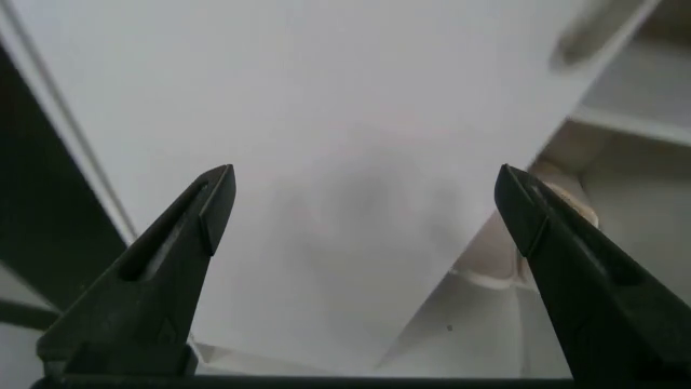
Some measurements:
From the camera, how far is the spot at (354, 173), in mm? approx. 259 mm
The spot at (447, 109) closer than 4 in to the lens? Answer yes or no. no
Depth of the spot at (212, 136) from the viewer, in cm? approx. 25.2 cm
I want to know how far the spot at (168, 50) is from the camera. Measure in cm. approx. 21.1 cm
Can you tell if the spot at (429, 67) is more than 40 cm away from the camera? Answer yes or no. no
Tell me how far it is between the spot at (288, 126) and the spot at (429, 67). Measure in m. approx. 0.097 m
